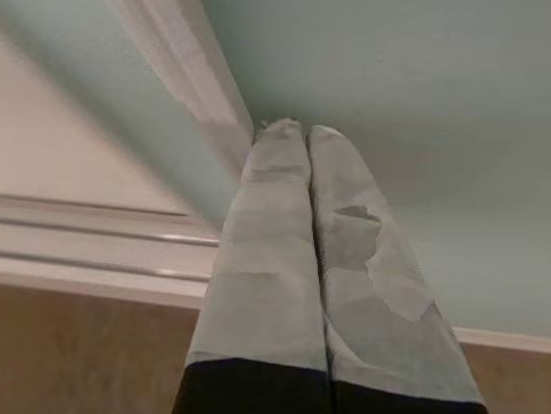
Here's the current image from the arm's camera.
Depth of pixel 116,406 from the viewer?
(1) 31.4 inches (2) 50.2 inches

1

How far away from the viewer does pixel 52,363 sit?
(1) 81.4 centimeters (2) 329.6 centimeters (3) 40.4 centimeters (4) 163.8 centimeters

1

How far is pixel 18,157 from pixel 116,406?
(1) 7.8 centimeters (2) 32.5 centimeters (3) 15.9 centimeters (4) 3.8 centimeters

2

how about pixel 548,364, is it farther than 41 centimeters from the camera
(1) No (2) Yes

2

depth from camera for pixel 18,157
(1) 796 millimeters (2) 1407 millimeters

1

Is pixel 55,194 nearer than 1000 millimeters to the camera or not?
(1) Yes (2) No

1

